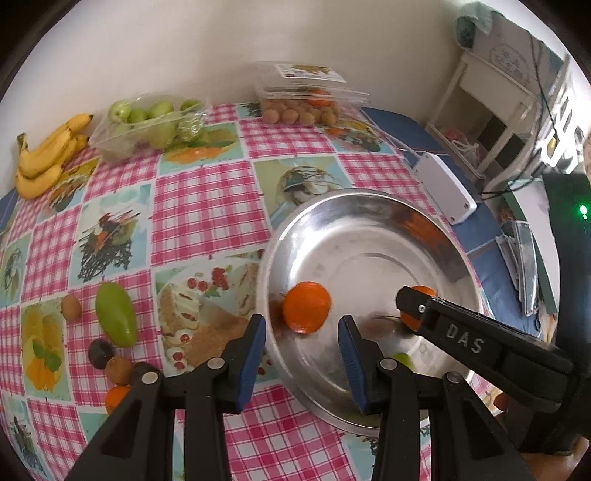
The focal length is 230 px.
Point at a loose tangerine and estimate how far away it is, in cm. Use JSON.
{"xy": [307, 313], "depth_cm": 15.5}
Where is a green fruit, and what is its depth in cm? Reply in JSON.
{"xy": [116, 315], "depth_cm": 12.9}
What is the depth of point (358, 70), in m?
0.332
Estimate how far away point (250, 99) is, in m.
0.338
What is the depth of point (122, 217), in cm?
19.5
